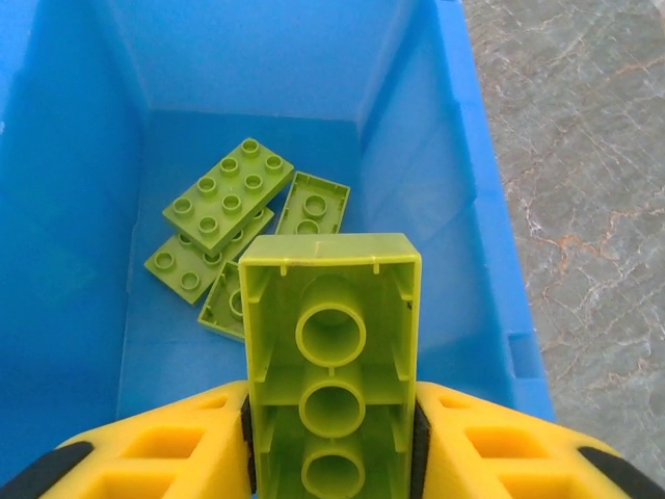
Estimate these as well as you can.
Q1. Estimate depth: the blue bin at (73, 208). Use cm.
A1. 14 centimeters

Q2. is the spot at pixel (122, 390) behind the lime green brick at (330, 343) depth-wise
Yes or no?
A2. yes

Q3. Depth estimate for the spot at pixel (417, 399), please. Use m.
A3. 0.08 meters

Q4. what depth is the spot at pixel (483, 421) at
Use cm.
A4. 7 centimeters

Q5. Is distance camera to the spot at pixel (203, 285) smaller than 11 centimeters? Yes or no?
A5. no

